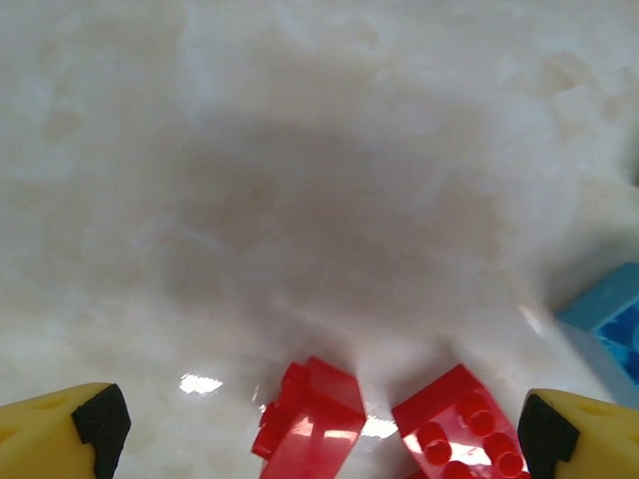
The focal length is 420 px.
If this photo were rotated 180 degrees, would the small red lego near x=308, y=434 end up to the right or left of the bigger red lego near x=462, y=420?
Answer: right
In this photo, which edge of the small red lego near x=308, y=434 faces toward the bigger red lego near x=462, y=420: right or left?
Answer: right
